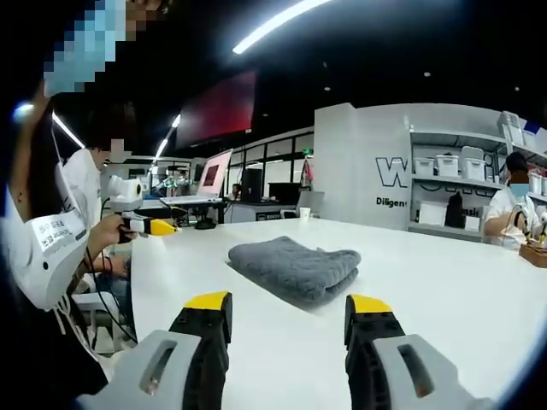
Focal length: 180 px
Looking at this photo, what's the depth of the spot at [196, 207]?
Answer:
744 millimetres
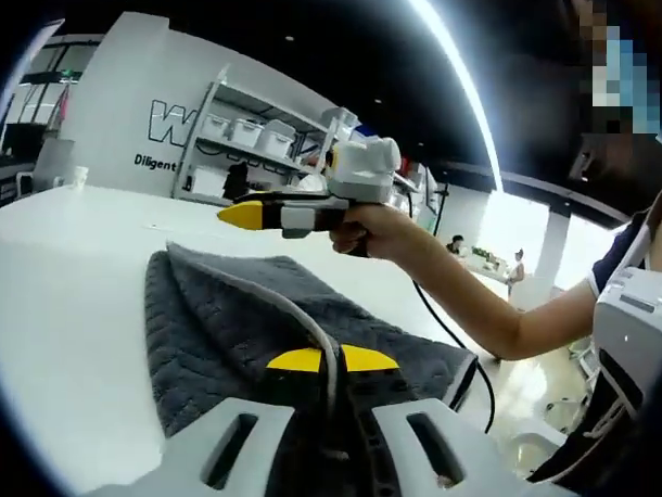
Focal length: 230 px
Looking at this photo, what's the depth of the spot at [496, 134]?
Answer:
2114 millimetres
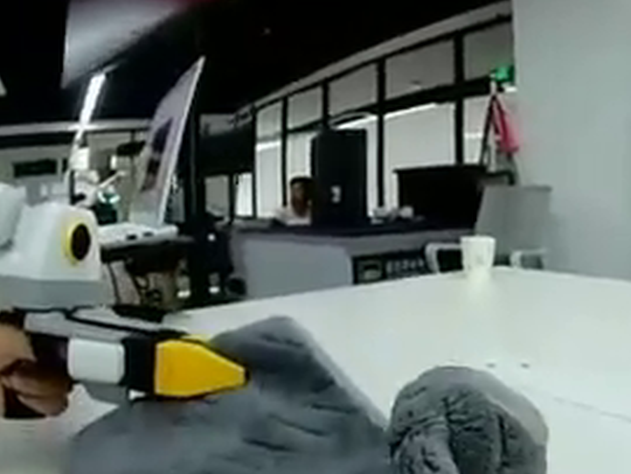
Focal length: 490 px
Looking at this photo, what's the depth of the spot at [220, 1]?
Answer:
586 millimetres
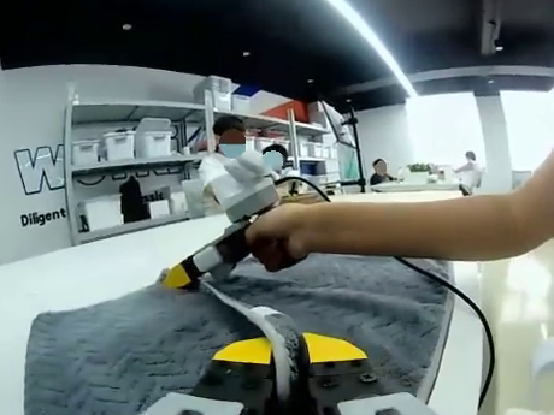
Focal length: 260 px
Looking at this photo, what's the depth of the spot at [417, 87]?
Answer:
4361 millimetres
